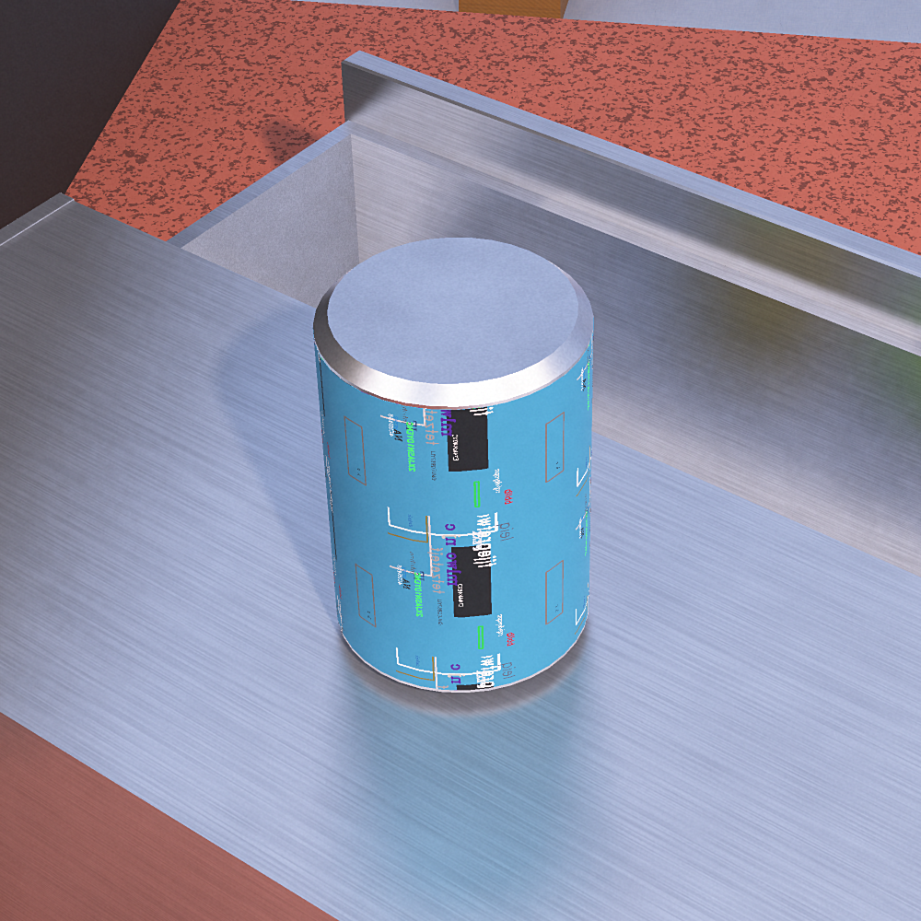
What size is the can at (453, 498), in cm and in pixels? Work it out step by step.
True size ~ 12.6 cm
Endpoints: (453, 238), (453, 692)
Apparent size = 692 - 238 = 454 px
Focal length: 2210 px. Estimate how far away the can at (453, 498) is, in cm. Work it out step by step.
Depth = focal length * true size / apparent size = 2210 * 12.6 / 454 = 61.3 cm
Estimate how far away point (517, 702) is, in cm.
62.1
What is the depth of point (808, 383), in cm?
84.4
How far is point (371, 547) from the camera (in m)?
0.595
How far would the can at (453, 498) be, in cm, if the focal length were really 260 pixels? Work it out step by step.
Depth = focal length * true size / apparent size = 260 * 12.6 / 454 = 7.2 cm
